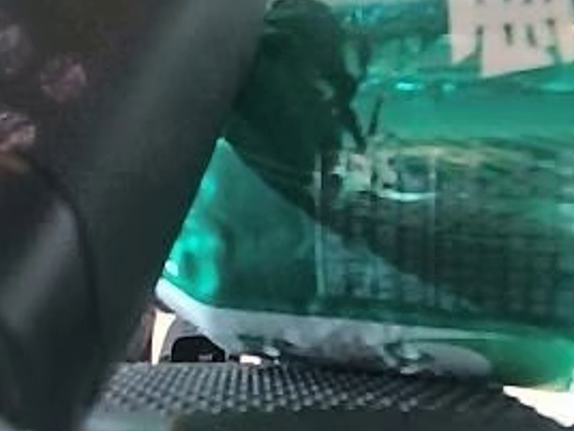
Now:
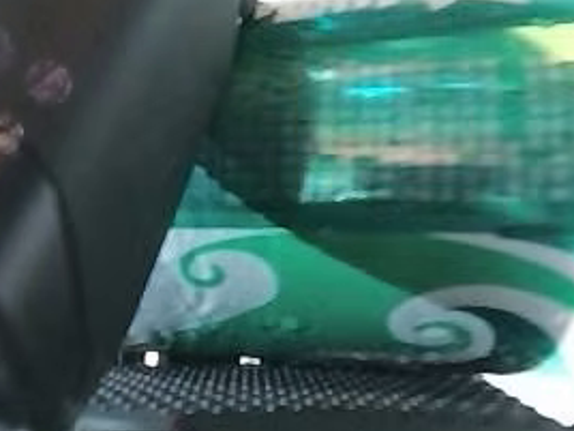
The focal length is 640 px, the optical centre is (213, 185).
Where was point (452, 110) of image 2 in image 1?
moved
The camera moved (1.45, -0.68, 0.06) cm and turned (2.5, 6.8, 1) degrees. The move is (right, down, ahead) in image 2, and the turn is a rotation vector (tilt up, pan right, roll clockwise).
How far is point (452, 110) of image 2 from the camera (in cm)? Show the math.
Match in image 1: it moved, so can't triangulate
Depth ≈ 8.1 cm
